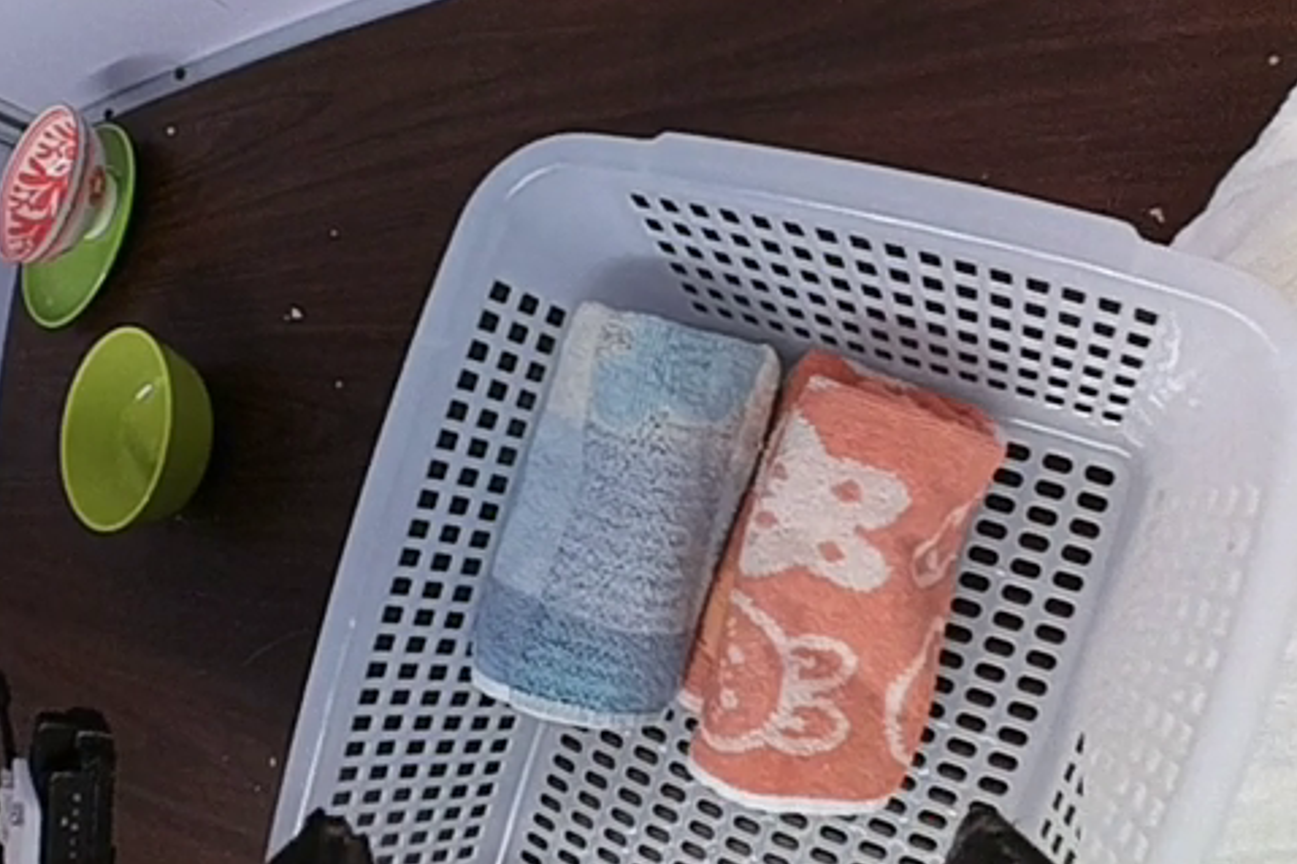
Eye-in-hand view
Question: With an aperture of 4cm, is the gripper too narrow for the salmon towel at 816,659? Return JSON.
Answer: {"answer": true}

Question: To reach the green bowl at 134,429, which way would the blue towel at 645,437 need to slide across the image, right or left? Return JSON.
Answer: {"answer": "left"}

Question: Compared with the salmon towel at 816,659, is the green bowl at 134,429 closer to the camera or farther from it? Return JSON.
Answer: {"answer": "farther"}

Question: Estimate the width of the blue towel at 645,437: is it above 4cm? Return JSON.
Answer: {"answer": true}

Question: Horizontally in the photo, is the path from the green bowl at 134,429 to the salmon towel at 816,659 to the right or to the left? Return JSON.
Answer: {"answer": "right"}

